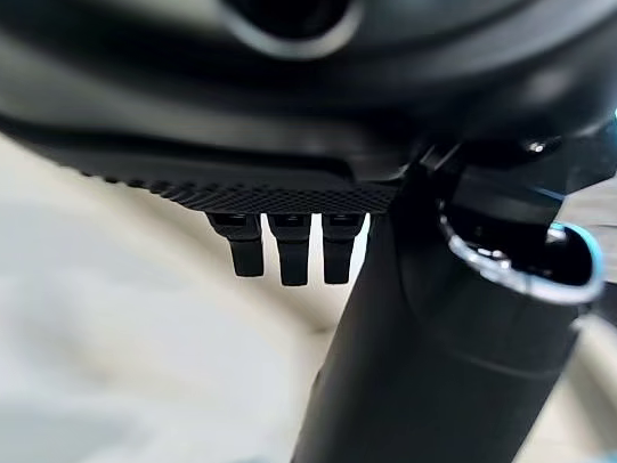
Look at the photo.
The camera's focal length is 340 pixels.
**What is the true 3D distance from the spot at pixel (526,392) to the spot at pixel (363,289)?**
0.041 meters.

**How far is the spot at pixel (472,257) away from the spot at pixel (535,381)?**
0.030 meters.

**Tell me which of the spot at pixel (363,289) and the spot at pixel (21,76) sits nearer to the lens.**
The spot at pixel (21,76).

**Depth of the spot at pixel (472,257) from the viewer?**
0.060 meters.

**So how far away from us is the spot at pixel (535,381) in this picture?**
0.064 meters.

